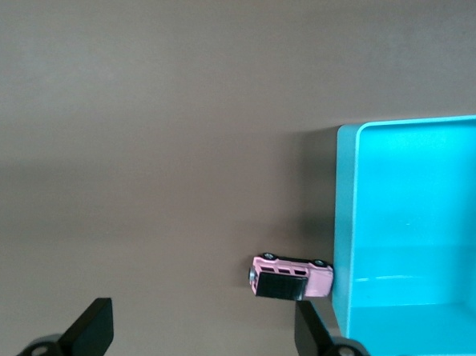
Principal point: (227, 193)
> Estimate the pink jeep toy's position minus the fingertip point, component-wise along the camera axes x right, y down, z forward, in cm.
(7.4, 4.9, 24.1)
